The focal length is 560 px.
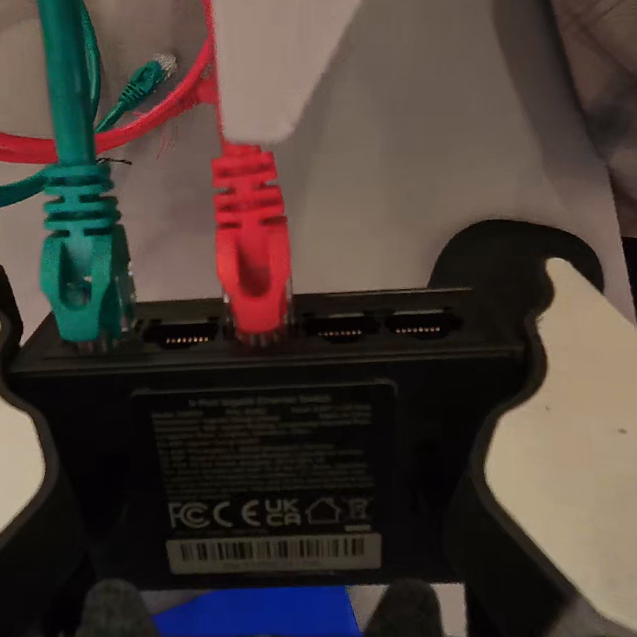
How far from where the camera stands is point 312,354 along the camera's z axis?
90mm

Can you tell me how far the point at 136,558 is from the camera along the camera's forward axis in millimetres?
105

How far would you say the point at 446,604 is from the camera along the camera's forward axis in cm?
45.5

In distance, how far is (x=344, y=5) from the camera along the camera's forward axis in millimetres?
43

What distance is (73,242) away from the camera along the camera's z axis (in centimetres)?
8.5

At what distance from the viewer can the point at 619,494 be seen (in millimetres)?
75

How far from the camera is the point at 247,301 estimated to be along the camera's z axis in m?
0.086

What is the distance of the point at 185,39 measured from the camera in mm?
305

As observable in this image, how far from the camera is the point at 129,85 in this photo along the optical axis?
0.960 feet

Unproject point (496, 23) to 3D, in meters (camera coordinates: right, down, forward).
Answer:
(0.108, -0.187, 0.356)
